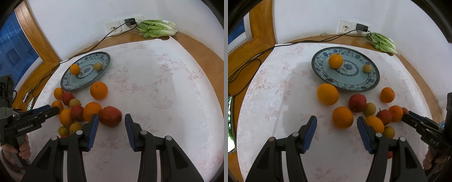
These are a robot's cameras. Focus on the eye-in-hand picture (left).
More than 0.1 metres between the camera and the blue patterned plate located at <65, 85>?
1. No
2. Yes

2. Yes

How far into the scene is the white floral cloth located at <161, 84>, counting from the camera?
1. 0.15 metres
2. 0.10 metres
3. 0.07 metres

1. 0.15 metres

How far does the spot at pixel <66, 113> lie from the point of view of this shot?
1. 0.15 metres
2. 0.09 metres

1. 0.15 metres

